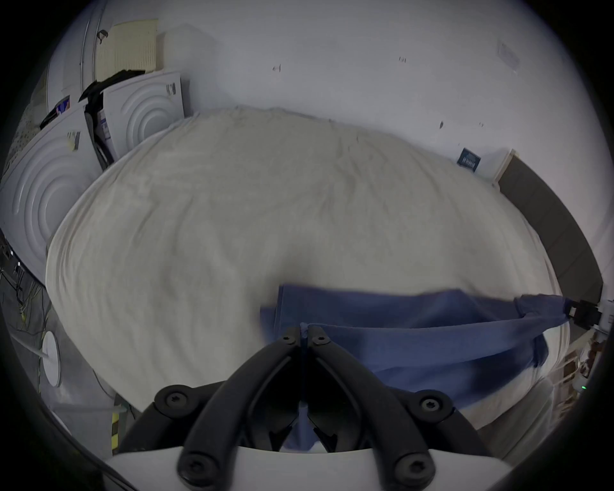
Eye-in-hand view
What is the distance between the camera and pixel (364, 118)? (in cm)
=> 81.6cm
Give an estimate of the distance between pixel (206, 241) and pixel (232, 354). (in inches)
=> 6.0in
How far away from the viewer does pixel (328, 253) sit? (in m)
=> 0.239m
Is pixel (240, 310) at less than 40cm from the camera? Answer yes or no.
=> yes
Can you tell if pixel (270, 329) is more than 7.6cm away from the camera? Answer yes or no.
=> yes
